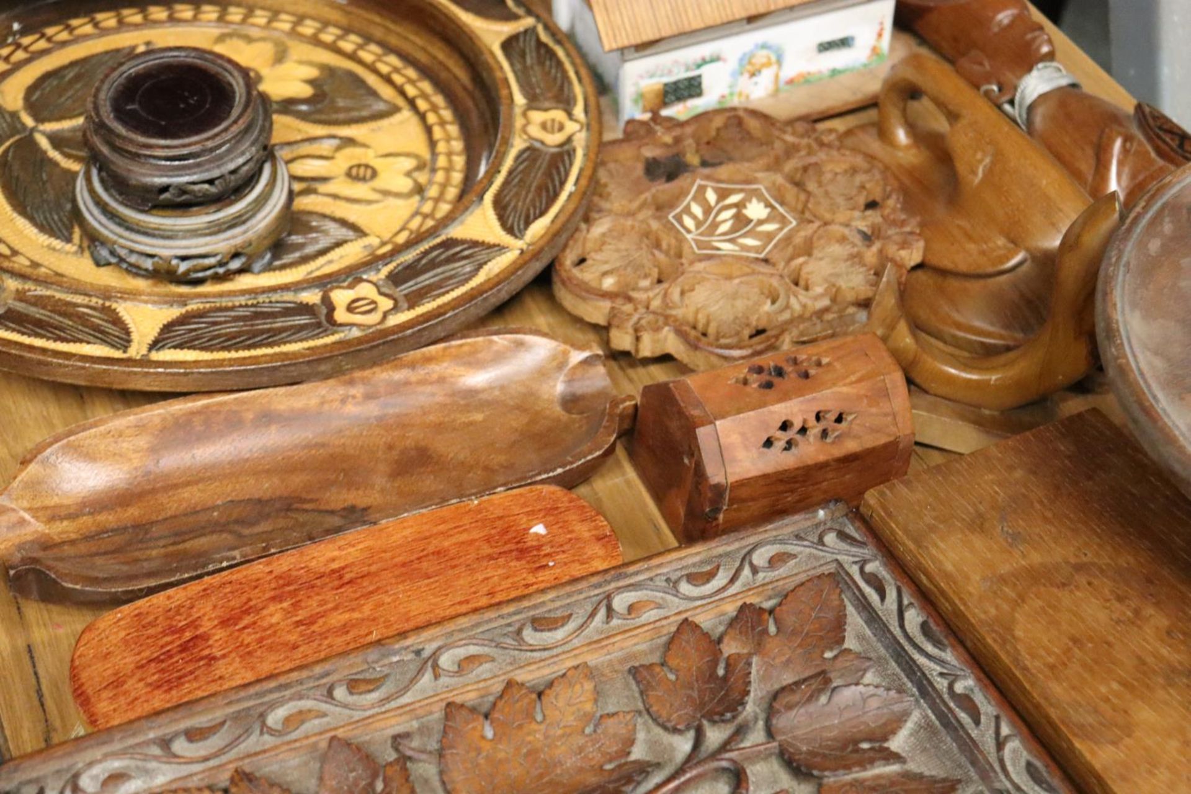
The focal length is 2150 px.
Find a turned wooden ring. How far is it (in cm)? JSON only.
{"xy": [178, 129], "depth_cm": 101.7}
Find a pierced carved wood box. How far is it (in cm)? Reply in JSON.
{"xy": [772, 435], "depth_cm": 95.6}
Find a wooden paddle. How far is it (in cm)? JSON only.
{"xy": [332, 600], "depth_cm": 92.8}
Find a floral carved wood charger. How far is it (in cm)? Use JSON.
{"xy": [732, 238], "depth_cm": 110.1}
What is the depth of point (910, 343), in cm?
103.3
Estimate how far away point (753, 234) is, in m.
1.104
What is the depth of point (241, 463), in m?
1.000
